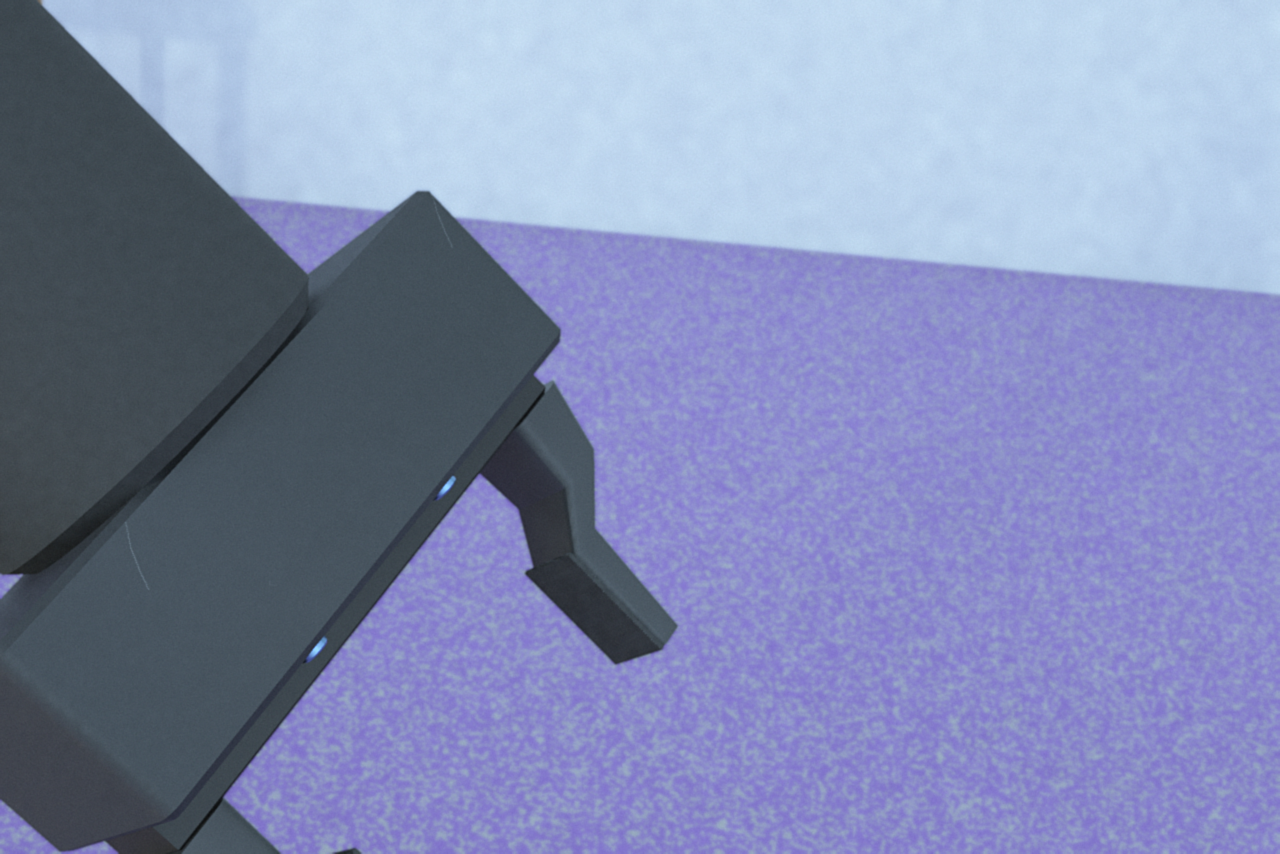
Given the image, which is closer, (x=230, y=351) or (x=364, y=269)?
(x=230, y=351)

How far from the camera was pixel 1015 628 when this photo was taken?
2.10m

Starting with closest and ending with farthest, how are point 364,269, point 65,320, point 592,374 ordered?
point 65,320 < point 364,269 < point 592,374

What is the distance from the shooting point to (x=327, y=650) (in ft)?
0.98

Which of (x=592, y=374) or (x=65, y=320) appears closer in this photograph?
(x=65, y=320)

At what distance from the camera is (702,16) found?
2.71 meters

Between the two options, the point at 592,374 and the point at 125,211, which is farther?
the point at 592,374

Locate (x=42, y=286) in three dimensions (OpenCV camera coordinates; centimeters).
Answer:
(-7.9, -1.9, 26.7)

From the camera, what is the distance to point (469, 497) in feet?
7.21

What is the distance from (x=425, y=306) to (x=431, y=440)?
0.02 m

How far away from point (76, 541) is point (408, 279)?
64 millimetres

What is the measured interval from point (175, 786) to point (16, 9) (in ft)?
0.36

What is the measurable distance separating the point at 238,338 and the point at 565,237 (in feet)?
8.39

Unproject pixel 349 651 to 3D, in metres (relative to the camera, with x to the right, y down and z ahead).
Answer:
(-0.277, 0.214, 1.931)

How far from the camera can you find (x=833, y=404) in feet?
8.14

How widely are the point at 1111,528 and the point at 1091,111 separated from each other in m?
0.74

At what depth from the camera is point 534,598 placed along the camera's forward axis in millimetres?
2044

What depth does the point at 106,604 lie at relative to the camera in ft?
0.88

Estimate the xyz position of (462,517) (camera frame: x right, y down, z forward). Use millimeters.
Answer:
(-190, 97, 2161)

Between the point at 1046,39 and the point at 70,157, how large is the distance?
2588 mm

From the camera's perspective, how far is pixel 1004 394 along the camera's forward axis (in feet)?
8.39

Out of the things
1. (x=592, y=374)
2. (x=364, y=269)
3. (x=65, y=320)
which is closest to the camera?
(x=65, y=320)

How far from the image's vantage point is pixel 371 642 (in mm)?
1948
